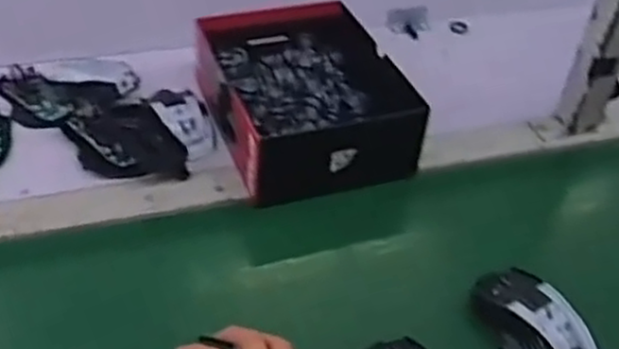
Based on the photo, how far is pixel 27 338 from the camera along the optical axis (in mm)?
678

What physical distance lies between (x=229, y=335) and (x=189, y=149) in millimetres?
256

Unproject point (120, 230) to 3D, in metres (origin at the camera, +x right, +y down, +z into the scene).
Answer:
(-0.190, 0.056, 0.746)

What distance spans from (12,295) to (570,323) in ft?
1.621

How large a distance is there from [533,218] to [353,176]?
335 millimetres

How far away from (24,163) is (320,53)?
37.5 centimetres

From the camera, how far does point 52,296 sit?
0.700m

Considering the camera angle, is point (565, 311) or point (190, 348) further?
point (565, 311)

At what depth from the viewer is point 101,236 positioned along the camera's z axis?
0.736 metres

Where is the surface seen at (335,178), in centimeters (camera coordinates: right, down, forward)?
(2.6, 0.4, 77.1)

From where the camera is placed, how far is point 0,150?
2.544 ft

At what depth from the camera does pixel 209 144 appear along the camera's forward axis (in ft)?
2.655

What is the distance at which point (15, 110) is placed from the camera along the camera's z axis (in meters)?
0.843

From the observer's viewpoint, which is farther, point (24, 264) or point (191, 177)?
point (191, 177)

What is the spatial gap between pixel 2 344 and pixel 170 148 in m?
0.251

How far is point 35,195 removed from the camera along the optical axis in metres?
0.742

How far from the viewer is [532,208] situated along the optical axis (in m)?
0.985

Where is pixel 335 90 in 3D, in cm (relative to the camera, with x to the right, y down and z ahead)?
(3.0, -10.0, 89.5)

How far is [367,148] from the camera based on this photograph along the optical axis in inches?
29.76

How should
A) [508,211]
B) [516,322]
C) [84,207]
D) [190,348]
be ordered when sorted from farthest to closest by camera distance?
[508,211], [84,207], [516,322], [190,348]

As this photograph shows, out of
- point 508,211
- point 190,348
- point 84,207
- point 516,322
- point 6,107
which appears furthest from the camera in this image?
point 508,211

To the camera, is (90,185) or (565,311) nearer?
(565,311)

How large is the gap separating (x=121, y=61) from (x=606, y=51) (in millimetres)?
545
